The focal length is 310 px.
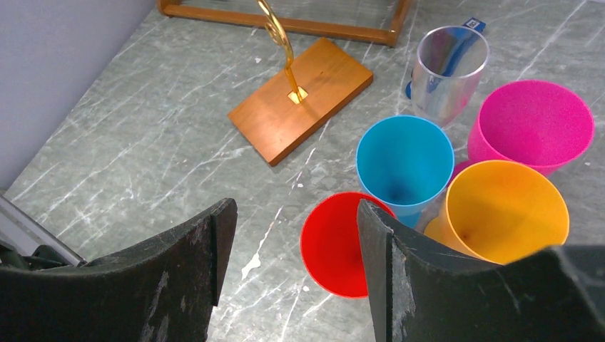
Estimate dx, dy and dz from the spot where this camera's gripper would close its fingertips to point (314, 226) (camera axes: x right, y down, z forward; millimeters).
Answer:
(11, 30, 116)

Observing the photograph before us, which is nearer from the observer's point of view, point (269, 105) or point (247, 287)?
point (247, 287)

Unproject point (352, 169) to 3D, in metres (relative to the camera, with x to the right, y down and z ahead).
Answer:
(0.063, 0.000, 0.444)

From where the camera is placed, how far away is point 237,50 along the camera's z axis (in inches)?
22.73

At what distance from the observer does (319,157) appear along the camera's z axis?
0.46 m

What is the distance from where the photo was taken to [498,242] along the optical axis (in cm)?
29.9

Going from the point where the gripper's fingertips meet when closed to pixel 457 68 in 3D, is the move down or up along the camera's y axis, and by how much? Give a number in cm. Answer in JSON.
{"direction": "up", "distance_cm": 11.0}

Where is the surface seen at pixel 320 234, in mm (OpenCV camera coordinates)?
(11, 58, 277)

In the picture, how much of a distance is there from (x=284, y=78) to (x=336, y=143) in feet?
0.47

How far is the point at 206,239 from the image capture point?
11.2cm

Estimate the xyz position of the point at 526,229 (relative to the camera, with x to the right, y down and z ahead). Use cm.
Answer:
(18.7, 5.2, 26.3)

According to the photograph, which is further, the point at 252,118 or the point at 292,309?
the point at 252,118

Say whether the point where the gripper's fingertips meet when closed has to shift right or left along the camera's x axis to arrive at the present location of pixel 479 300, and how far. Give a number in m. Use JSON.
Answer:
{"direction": "right", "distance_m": 0.033}

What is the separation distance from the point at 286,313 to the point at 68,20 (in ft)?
2.12

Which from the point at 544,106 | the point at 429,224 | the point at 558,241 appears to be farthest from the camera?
the point at 429,224

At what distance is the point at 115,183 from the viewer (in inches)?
20.60

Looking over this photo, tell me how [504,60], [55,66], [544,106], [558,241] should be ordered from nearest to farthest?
[558,241] < [544,106] < [504,60] < [55,66]

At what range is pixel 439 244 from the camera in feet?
0.29

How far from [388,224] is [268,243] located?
13.47 inches

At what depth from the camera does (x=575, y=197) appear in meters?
0.37

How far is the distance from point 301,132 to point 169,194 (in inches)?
9.19

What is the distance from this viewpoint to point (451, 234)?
23.5 cm

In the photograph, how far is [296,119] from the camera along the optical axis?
1.545 ft

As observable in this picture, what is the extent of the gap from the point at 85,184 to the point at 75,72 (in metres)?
0.24

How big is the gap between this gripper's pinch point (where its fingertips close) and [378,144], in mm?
175

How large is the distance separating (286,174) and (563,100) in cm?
32.8

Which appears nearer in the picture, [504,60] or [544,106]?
[544,106]
